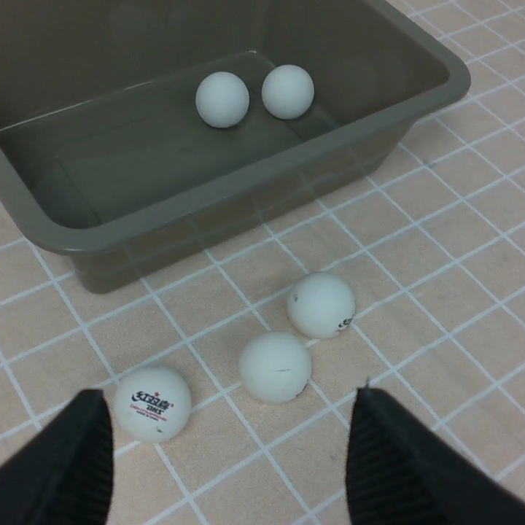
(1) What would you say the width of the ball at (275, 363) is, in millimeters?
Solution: 39mm.
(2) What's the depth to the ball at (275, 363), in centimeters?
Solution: 33.8cm.
